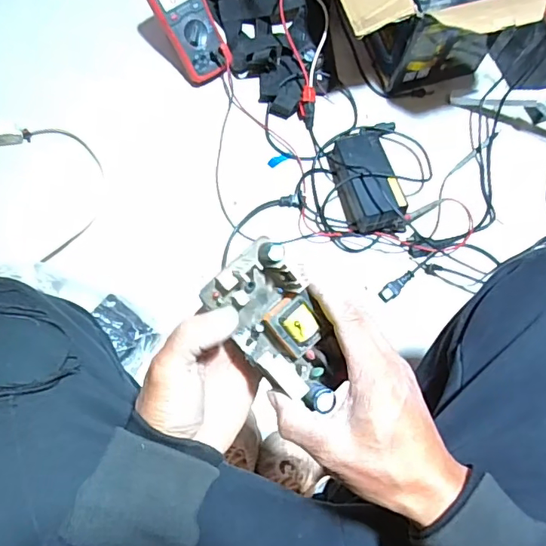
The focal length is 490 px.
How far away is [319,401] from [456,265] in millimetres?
561

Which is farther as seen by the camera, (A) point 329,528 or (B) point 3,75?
(B) point 3,75

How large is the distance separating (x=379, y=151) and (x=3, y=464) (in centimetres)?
70.8

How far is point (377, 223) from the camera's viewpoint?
812 millimetres

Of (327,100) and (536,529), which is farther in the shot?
(327,100)

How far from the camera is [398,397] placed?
12.14 inches

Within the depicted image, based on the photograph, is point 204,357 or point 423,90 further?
point 423,90

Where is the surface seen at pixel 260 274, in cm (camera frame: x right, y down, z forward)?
(-0.9, 0.1, 35.1)

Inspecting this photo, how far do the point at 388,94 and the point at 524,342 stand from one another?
2.115 feet

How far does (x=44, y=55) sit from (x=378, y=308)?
80.5 centimetres

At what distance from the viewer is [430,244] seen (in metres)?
0.833

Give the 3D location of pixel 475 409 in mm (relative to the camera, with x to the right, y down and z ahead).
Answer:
(175, 117, 420)

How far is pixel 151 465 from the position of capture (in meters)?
0.316

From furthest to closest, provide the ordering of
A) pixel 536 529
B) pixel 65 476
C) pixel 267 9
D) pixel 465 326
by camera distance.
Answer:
pixel 267 9
pixel 465 326
pixel 65 476
pixel 536 529

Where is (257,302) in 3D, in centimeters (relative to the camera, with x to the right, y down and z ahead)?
(-1.1, 2.1, 35.2)

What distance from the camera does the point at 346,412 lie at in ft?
1.040

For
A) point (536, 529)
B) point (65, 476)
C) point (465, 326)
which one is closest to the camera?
point (536, 529)

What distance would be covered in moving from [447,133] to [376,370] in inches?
28.58

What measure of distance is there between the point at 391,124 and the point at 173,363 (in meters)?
0.723

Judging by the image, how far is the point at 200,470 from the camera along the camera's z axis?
1.079ft

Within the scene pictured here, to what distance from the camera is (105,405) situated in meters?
0.383

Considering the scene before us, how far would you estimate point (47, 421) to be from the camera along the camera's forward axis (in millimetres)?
356

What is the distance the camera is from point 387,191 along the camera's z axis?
781 millimetres
